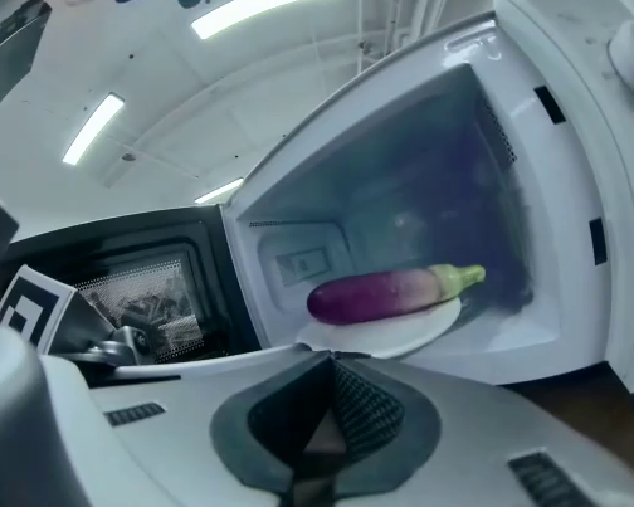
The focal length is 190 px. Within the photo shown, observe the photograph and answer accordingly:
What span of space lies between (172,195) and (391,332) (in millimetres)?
5193

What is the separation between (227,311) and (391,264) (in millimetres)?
319

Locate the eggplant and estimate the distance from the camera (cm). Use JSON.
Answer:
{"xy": [386, 293], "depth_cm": 14.5}

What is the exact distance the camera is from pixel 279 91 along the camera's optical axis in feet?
7.414

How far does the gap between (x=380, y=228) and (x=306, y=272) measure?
178 millimetres

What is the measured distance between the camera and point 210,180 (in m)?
3.801

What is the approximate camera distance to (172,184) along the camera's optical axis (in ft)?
11.325

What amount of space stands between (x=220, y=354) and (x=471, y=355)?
0.250m

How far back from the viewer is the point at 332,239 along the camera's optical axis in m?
0.408

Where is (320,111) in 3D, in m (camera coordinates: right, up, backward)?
(0.001, 0.113, -0.131)

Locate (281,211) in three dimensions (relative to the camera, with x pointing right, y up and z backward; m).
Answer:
(-0.052, 0.060, -0.269)

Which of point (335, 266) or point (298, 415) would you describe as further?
point (335, 266)

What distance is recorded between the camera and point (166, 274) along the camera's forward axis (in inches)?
7.63

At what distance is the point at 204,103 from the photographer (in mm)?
2057

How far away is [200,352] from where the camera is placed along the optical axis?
0.192 meters

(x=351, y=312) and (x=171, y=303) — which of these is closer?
(x=351, y=312)

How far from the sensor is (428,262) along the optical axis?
1.075 ft

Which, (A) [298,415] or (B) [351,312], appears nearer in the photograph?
(A) [298,415]
